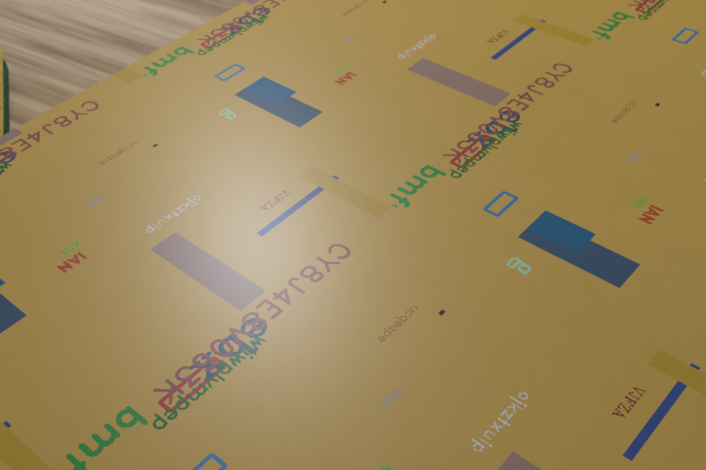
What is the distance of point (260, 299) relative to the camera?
0.585 feet

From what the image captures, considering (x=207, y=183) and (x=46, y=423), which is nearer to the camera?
(x=46, y=423)

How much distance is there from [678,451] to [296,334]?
0.234 ft

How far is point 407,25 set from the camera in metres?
0.254

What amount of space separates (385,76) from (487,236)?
0.066 meters

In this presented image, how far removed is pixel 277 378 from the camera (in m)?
0.164

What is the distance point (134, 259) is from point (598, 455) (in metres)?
0.102

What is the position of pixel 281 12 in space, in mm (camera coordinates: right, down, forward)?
(-21, -66, 263)

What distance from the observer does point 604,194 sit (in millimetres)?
196

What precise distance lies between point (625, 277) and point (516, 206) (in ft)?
0.096

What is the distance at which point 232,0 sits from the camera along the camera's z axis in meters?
0.381

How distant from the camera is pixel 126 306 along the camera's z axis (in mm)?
179

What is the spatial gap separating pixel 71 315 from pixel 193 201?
0.129 ft

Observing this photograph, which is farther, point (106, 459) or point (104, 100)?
point (104, 100)

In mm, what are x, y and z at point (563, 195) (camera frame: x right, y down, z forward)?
(47, -9, 197)

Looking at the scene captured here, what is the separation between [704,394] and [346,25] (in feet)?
0.485

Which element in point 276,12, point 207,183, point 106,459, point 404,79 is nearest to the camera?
point 106,459

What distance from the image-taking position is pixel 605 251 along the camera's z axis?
0.601 feet

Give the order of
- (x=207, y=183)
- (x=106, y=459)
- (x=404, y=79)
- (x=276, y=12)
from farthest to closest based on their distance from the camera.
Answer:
1. (x=276, y=12)
2. (x=404, y=79)
3. (x=207, y=183)
4. (x=106, y=459)

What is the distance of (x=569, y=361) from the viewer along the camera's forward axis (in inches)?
6.41

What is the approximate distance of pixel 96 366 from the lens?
0.168 meters

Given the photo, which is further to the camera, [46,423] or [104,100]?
[104,100]

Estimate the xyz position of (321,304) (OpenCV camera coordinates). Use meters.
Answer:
(-0.006, 0.014, 0.177)
